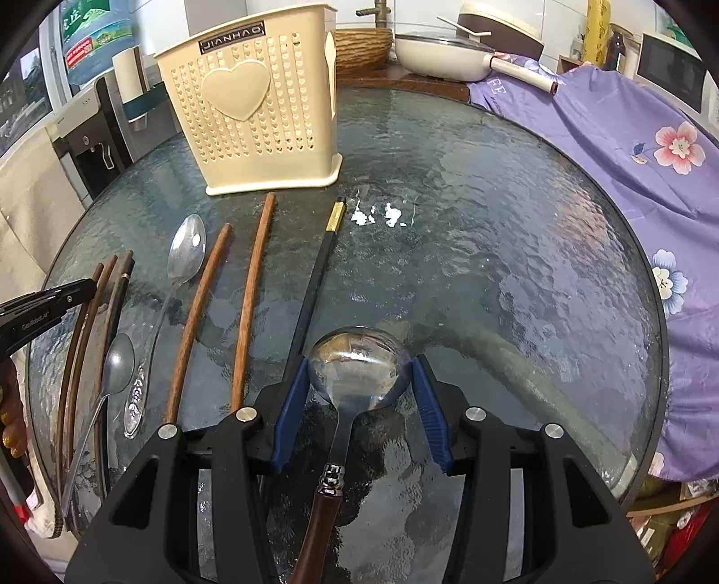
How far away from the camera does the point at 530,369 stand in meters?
0.13

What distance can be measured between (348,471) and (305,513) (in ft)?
0.09

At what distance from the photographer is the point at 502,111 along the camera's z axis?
1.682 feet

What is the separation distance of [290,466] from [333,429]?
2.7cm

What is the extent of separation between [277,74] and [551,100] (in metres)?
0.67

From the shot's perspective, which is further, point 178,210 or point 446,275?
point 178,210

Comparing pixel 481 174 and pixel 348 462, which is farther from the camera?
pixel 481 174

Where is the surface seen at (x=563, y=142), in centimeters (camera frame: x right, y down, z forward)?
(47.9, -34.6, 44.8)

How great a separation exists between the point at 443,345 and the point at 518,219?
141 millimetres

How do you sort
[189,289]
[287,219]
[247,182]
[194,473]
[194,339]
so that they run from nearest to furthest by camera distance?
[194,473] < [194,339] < [189,289] < [287,219] < [247,182]

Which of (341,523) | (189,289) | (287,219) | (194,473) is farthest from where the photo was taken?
(287,219)

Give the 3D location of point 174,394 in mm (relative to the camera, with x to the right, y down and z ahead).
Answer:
(-100, 57, 118)

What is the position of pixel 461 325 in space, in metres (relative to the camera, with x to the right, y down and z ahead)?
(0.057, 0.020, 0.146)

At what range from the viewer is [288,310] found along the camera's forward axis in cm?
15.5

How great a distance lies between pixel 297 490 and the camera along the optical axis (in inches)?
3.81

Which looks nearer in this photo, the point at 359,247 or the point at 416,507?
the point at 416,507

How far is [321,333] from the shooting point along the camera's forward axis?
145 mm

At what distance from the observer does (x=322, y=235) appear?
19.1 centimetres

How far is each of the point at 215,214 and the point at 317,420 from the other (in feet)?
0.64

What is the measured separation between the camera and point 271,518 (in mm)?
87

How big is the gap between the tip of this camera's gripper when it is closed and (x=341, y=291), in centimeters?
5.0

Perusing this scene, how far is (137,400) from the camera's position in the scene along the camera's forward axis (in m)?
0.12

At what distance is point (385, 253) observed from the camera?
0.588ft

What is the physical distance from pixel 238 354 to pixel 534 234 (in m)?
0.23

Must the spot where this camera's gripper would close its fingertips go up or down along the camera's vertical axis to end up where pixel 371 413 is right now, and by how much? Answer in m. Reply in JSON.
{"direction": "down", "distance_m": 0.021}

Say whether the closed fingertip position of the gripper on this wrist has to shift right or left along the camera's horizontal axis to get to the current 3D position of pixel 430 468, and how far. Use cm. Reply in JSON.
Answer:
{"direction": "right", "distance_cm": 3.1}

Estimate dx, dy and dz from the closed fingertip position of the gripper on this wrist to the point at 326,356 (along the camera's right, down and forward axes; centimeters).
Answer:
(-1.5, -0.9, -1.6)
